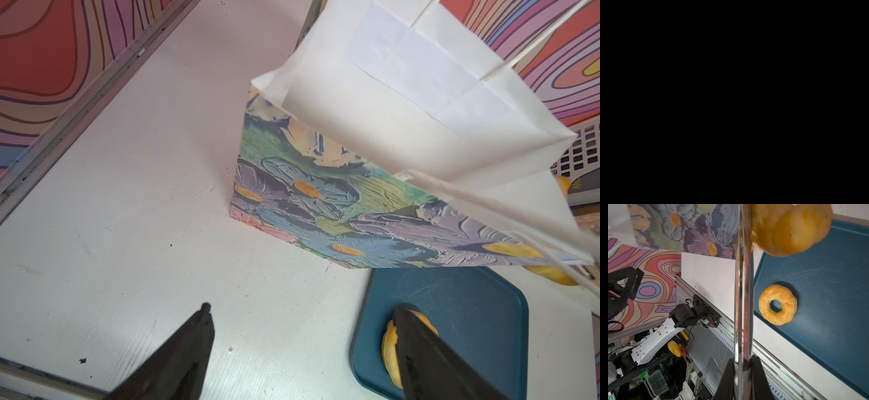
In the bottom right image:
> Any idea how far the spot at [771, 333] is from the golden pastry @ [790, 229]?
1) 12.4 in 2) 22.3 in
1)
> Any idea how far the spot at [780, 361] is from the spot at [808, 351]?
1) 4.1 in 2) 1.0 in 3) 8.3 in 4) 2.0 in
1)
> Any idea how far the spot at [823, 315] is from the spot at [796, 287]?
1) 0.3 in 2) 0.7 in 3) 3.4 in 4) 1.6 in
3)
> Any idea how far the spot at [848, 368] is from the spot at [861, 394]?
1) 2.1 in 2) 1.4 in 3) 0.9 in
1)
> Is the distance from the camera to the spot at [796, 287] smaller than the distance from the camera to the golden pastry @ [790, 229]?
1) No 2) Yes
1)
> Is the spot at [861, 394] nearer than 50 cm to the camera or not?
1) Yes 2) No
1)
